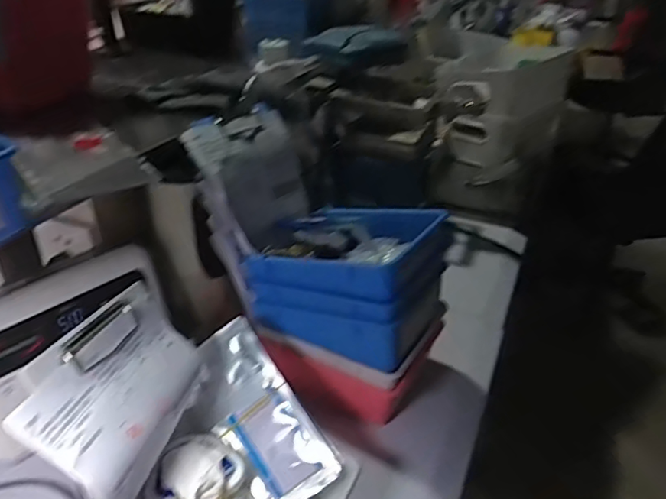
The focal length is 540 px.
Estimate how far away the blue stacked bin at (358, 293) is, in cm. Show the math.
Opposite edges: (241, 266), (446, 266)
True size: about 22.0 cm
Size in pixels = 446 - 241 = 205 px
Distance from the camera = focal length * true size / size in pixels = 540 * 22.0 / 205 = 58.0 cm
